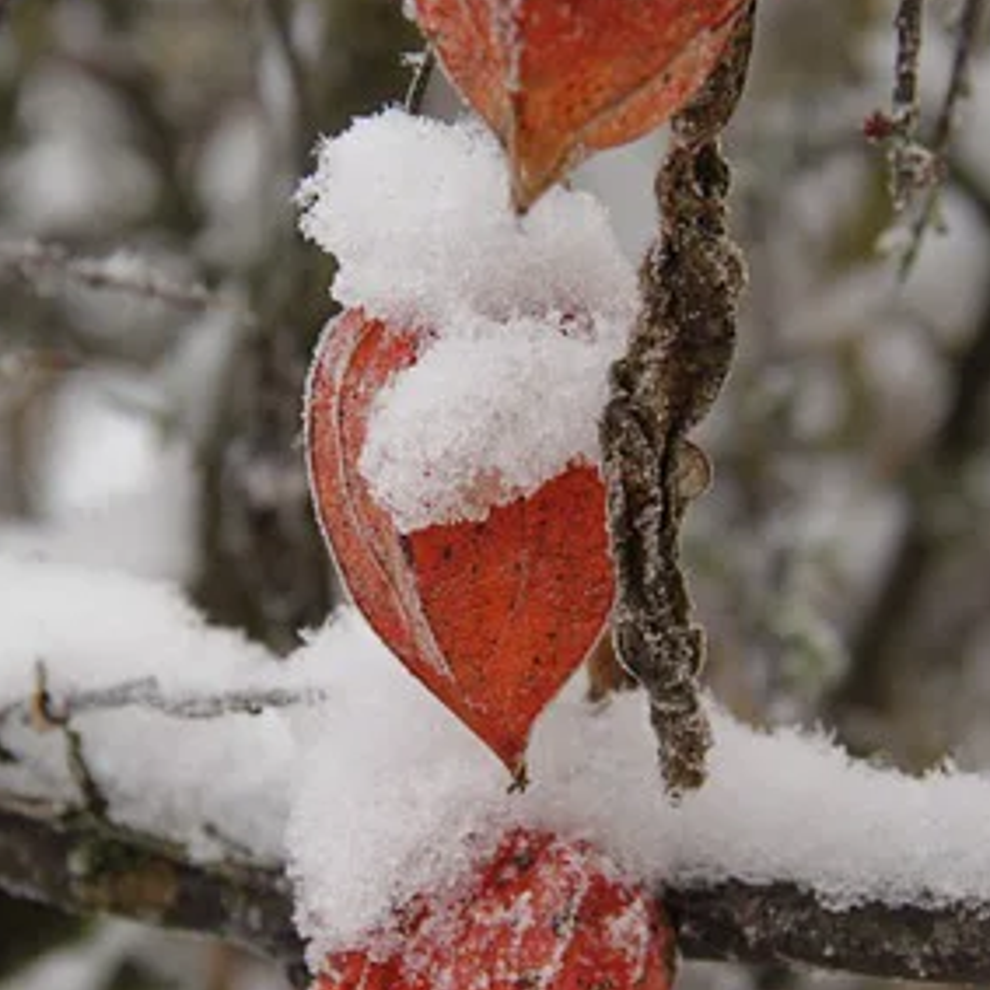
larger camera distance the thick brown branch near x=669, y=414 or the curved branch near x=708, y=918: The curved branch.
the orange physalis husk near x=456, y=571 distance from lens: 330 mm.
lens-to-spot at x=358, y=732 distance: 369 mm.
the spot at x=428, y=460 camera depth: 323 mm.
the spot at x=701, y=362 distance from lens: 318 mm.
estimated depth of the spot at x=949, y=841: 363 mm.
